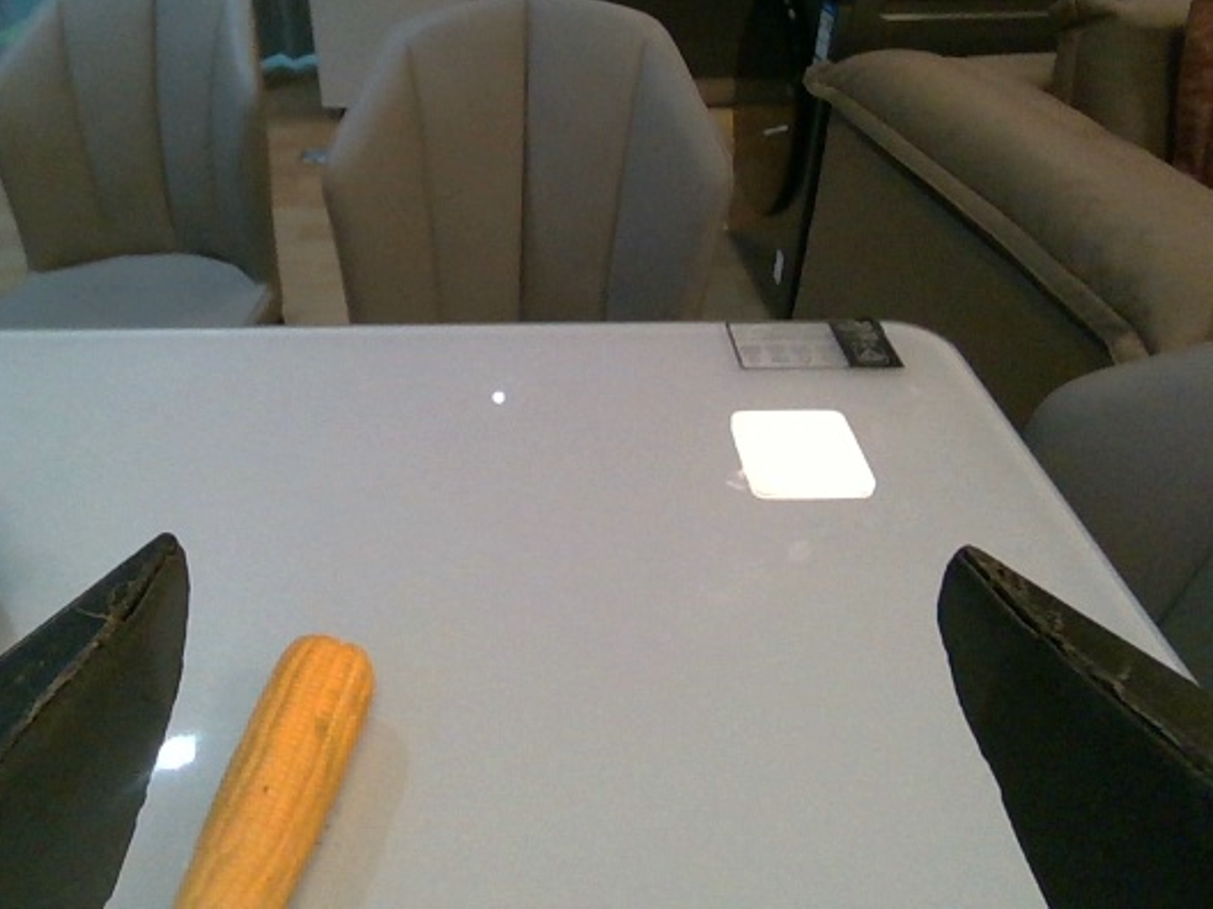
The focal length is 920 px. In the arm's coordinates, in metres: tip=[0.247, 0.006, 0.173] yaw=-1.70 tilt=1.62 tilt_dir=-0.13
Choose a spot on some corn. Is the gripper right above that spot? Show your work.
Corn: at (281, 765)
Spot straight below the gripper: below the image
Gap right in the image ≈ -0.107 m
Gap up in the image ≈ 0.198 m
Image right, in the arm's axes = (cos(yaw), sin(yaw)) = (cos(-1.70), sin(-1.70)) = (-0.129, -0.992)
Image up, in the arm's axes = (-sin(yaw), cos(yaw)) = (0.992, -0.129)
Move = gap right * image right + gap up * image up = -0.107 * (-0.129, -0.992) + 0.198 * (0.992, -0.129) = (0.210, 0.081) m
Target = tip + move = (0.247, 0.006) + (0.210, 0.081) = (0.457, 0.087) m
Distance to move = sqrt(0.210^2 + 0.081^2) = 0.225 m
Lined up (within 0.02 m)? 0.225 >= 0.02, so no
